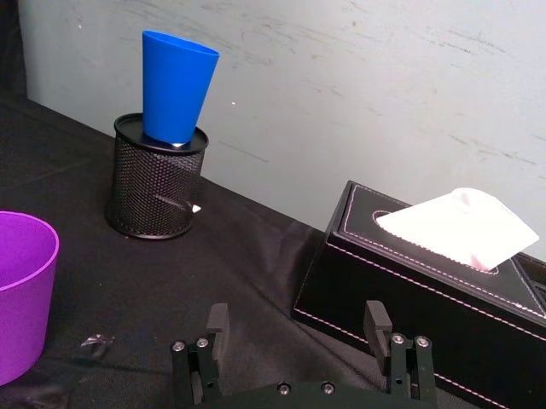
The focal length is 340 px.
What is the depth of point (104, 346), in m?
0.220
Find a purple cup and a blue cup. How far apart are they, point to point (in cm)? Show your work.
Purple cup: pixel (29, 242), depth: about 19.0 cm
Blue cup: pixel (179, 66), depth: about 25.9 cm
Offset in the image plane: about 14.6 cm
Depth offset = 25.9 - 19.0 = 6.9 cm
Distance = sqrt(offset in the image plane^2 + depth offset^2) = sqrt(14.6^2 + 6.9^2) = 16.1 cm
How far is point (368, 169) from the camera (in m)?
0.652
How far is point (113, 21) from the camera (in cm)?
72.1
